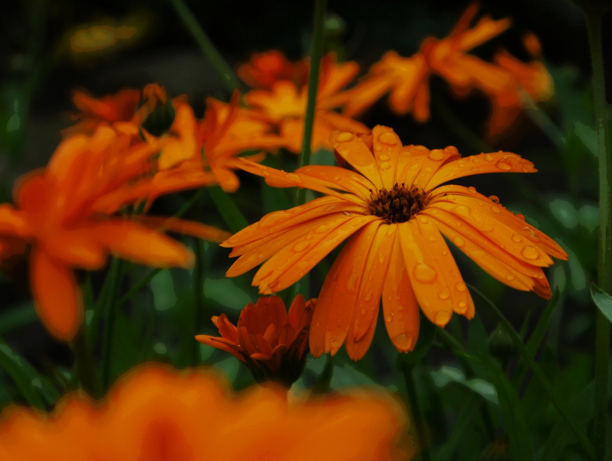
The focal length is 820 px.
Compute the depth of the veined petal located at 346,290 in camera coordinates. 0.157 meters
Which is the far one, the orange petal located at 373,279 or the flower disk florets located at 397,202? the flower disk florets
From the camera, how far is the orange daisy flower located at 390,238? 0.168 meters
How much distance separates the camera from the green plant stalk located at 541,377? 0.161 meters
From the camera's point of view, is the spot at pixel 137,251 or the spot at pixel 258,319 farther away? the spot at pixel 258,319
